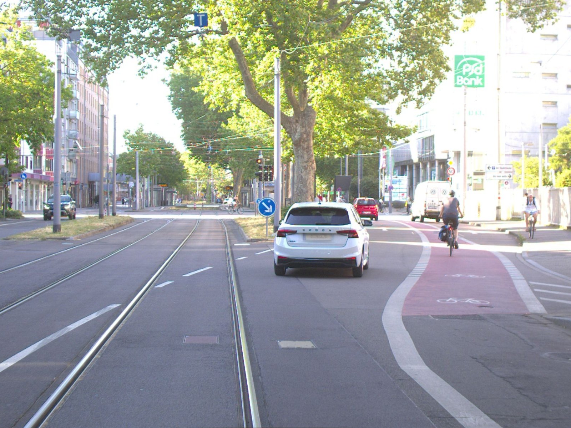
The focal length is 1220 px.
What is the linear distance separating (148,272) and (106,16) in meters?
29.9

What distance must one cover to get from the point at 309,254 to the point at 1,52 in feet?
191

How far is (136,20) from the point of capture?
5087 centimetres

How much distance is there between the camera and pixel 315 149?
177 feet

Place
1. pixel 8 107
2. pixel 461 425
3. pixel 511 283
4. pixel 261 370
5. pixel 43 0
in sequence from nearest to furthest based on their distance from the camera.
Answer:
pixel 461 425 < pixel 261 370 < pixel 511 283 < pixel 43 0 < pixel 8 107

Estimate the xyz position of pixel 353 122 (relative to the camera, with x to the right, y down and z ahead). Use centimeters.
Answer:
(334, -446, 6013)

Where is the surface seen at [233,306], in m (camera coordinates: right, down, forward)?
(-0.73, 1.28, 17.10)

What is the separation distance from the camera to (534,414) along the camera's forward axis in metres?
9.01

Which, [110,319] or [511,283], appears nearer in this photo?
[110,319]

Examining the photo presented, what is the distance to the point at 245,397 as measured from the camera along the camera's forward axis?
376 inches

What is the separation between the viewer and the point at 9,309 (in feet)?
53.5

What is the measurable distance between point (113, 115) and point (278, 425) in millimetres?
60224

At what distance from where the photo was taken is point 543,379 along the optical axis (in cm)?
1057

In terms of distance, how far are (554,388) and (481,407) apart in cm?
121

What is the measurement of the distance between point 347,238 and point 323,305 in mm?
5193

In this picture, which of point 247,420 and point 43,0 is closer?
point 247,420

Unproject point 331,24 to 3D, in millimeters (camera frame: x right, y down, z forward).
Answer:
(1844, -7607, 49518)

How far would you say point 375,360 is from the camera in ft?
37.9

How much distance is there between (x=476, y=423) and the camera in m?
8.50

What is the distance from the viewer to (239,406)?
29.3ft

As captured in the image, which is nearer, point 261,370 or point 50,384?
point 50,384

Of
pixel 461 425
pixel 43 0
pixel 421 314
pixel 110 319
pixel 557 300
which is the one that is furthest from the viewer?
pixel 43 0

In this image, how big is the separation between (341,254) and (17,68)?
196ft
